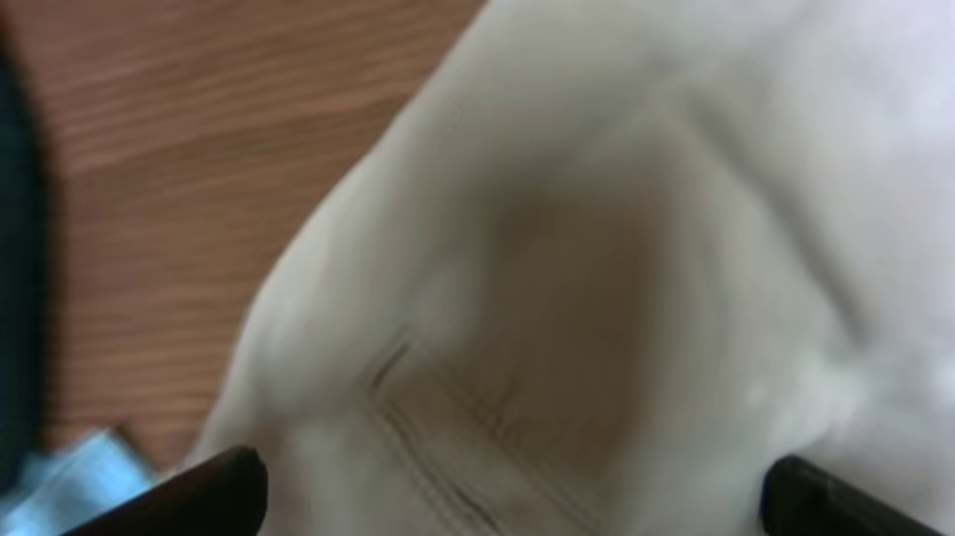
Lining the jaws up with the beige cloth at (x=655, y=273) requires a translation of 3cm to the right and 3cm up.
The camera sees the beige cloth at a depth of 10cm.
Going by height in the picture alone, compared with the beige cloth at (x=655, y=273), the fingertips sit lower.
